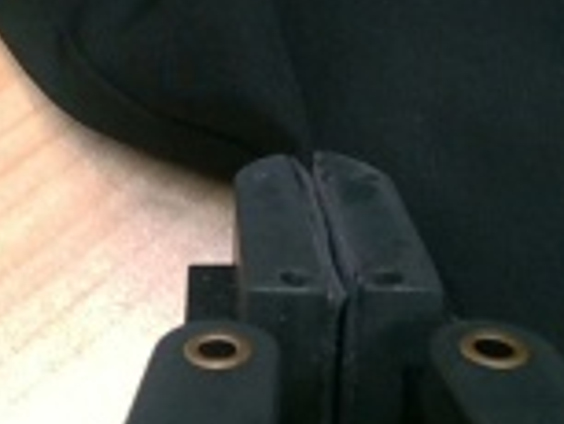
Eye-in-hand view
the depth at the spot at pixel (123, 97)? Approximately 13.0 centimeters
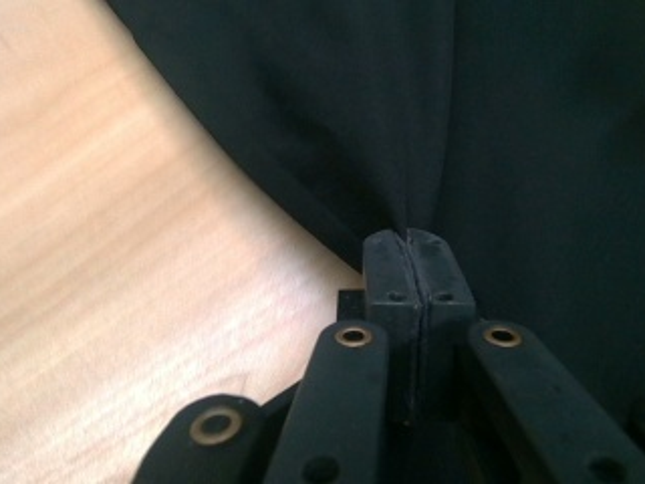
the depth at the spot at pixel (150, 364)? Approximately 14.0 centimeters
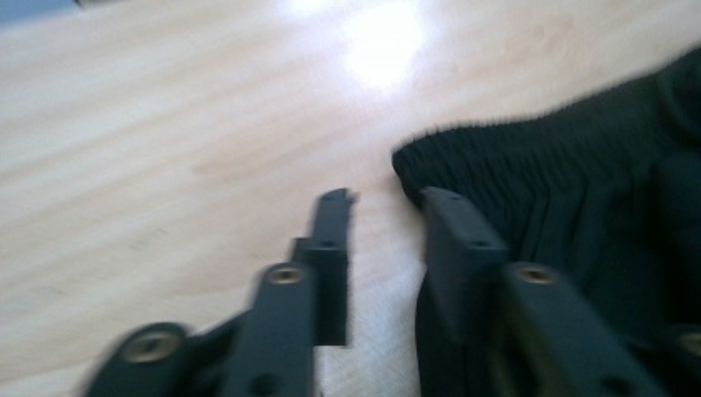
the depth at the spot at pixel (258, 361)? Approximately 5.3 centimeters
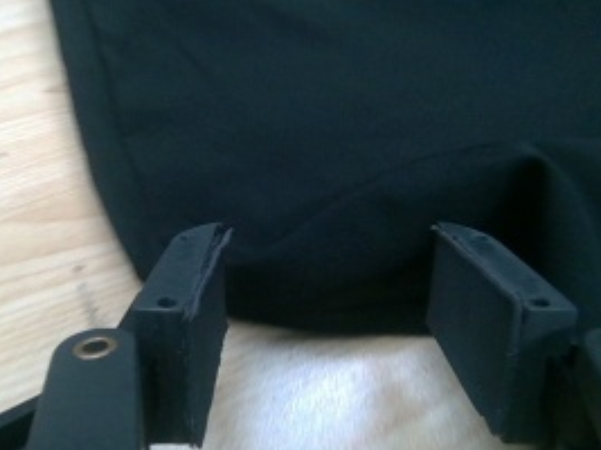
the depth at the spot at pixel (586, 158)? Approximately 14.6 centimeters
